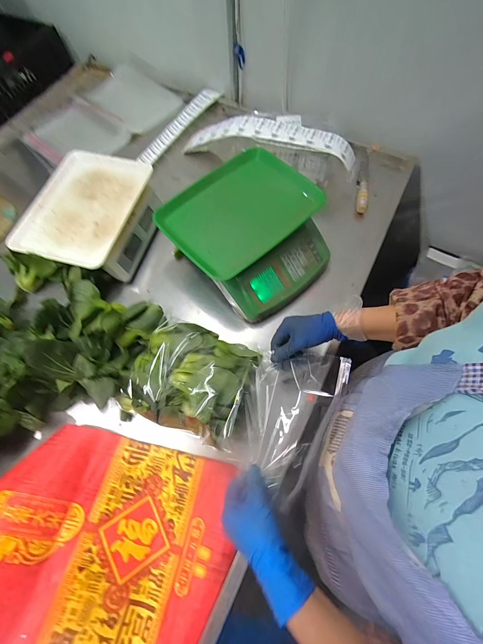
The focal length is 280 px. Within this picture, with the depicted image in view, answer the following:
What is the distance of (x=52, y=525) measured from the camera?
413 mm

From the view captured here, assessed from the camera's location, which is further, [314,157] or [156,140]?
[156,140]

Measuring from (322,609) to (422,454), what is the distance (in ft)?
0.70

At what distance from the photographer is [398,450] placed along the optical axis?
24.3 cm

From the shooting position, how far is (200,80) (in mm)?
862

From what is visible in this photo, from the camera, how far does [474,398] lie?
8.25 inches

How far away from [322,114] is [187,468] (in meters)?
0.89

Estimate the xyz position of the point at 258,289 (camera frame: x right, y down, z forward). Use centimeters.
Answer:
(3.3, -6.2, 54.8)

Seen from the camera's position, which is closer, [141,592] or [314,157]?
[141,592]

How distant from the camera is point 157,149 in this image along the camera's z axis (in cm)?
78.5

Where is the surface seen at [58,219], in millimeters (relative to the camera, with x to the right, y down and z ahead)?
(-377, -209, 593)

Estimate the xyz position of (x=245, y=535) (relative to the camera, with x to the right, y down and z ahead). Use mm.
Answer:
(5, 257, 329)

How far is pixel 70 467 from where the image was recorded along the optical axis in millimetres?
448

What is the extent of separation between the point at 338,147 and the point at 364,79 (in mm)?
130

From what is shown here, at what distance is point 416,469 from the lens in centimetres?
21.7

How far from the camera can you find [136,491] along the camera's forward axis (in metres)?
0.46

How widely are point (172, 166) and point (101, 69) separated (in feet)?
1.56

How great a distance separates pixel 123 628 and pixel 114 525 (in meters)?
0.13

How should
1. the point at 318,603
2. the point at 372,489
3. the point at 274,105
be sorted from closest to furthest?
the point at 372,489 → the point at 318,603 → the point at 274,105

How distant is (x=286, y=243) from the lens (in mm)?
553

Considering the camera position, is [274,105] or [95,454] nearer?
[95,454]

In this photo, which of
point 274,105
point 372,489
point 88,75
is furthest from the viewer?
point 88,75

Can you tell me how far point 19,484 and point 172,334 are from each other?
1.039ft
